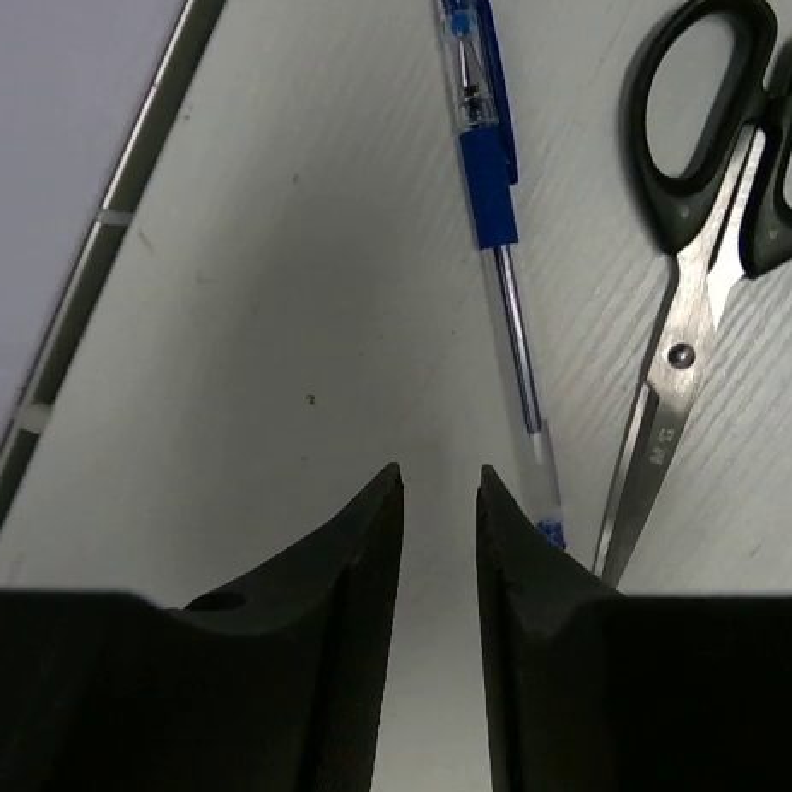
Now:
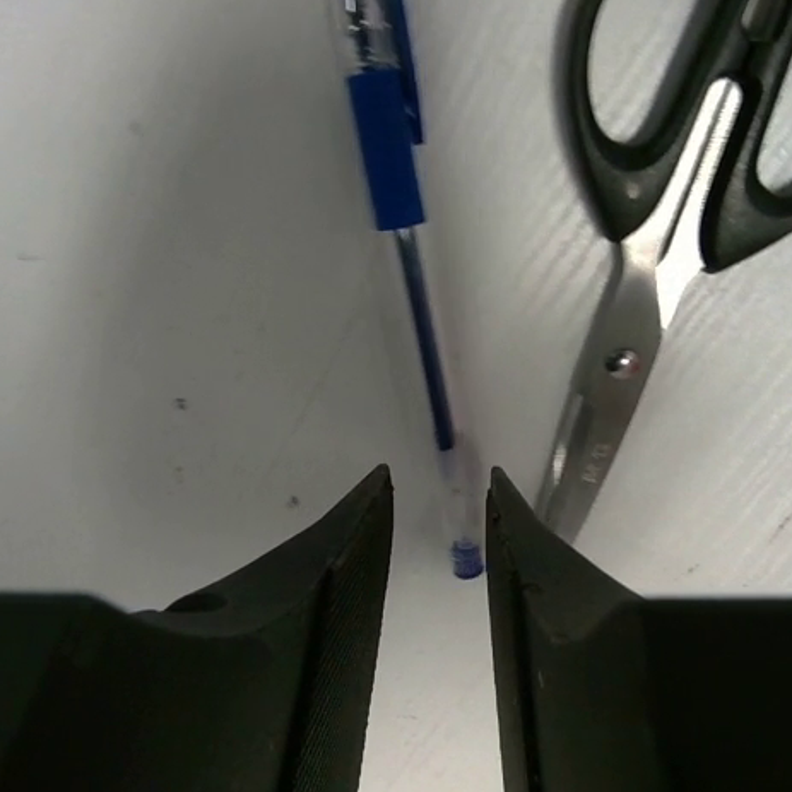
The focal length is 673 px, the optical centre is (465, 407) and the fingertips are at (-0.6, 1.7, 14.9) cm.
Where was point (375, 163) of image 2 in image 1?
[478, 198]
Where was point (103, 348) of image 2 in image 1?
[252, 354]
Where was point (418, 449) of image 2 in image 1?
[510, 433]
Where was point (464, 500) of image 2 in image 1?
[548, 479]
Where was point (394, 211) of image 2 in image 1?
[492, 233]
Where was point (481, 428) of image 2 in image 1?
[564, 414]
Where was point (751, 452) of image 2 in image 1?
out of view
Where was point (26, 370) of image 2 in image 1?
[189, 374]
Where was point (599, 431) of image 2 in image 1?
[663, 417]
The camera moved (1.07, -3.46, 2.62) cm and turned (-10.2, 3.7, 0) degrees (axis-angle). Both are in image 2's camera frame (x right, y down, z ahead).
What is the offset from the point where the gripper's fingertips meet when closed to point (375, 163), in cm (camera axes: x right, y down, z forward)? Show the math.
In image 1: (478, 198)
Lens distortion: small
Corrected for the turn = (478, 198) rotated by (10.2, -3.7, 0) degrees = (434, 57)
Disparity in y = 57 - 163 = -106 px
Pixels from centre = 57 - 407 = -350 px
Depth = (focal length · move down - pixels from centre · move ahead) / disparity = (673 · (-3.46) - (-350) · 2.62) / (-106) = (-2328.58 - (-917)) / (-106) = -1411.58 / (-106) = 13.3 cm
Right of the camera = (x - centre x) · depth / focal length = (375 - 465) · 13.3 / 673 = -1.8 cm
Down from the camera = (y - centre y) · depth / focal length = (163 - 407) · 13.3 / 673 = -4.8 cm
Offset = (right, down, depth) - fingertips = (-1.8, -4.8, 13.3) - (-0.6, 1.7, 14.9) = (-1.2, -6.5, -1.6) cm
Would closing now pinch that exact spot? no
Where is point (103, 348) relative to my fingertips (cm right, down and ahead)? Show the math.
In image 1: (252, 354)
Lens distortion: small
Corrected for the turn = (252, 354) rotated by (10.2, -3.7, 0) degrees = (195, 228)
Disparity in y = 228 - 348 = -120 px
Pixels from centre = 228 - 407 = -179 px
Depth = (focal length · move down - pixels from centre · move ahead) / disparity = (673 · (-3.46) - (-179) · 2.62) / (-120) = (-2328.58 - (-468.98)) / (-120) = -1859.6 / (-120) = 15.5 cm
Right of the camera = (x - centre x) · depth / focal length = (103 - 465) · 15.5 / 673 = -8.3 cm
Down from the camera = (y - centre y) · depth / focal length = (348 - 407) · 15.5 / 673 = -1.4 cm
Offset = (right, down, depth) - fingertips = (-8.3, -1.4, 15.5) - (-0.6, 1.7, 14.9) = (-7.7, -3.1, 0.6) cm
Would closing now pinch that exact spot? no
